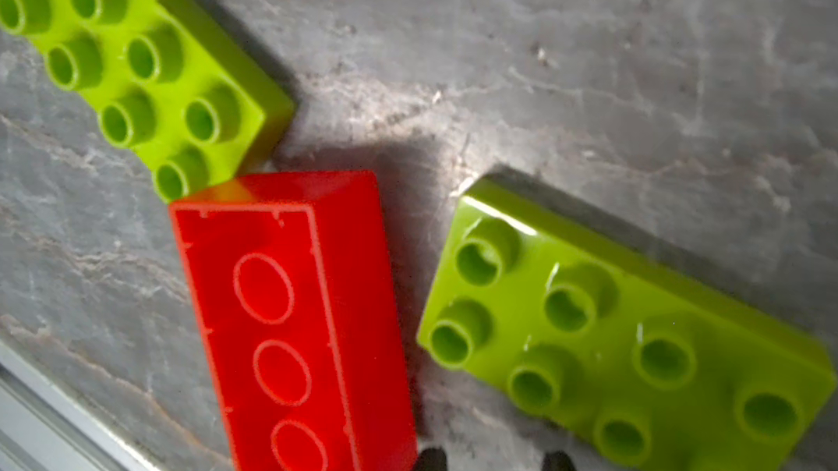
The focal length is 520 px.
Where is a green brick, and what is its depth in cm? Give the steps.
Position in the image: (629, 363)
Endpoints: (573, 432), (662, 265)
Apparent size = sqrt((662 - 573)**2 + (432 - 265)**2) = 189 px
Actual size ~ 3.1 cm
Depth = focal length * actual size / apparent size = 520 * 3.1 / 189 = 8.5 cm
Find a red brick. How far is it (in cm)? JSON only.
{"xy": [298, 348], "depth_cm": 9.3}
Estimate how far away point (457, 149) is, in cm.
9.7
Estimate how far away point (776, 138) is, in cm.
8.0
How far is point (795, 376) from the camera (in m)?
0.08
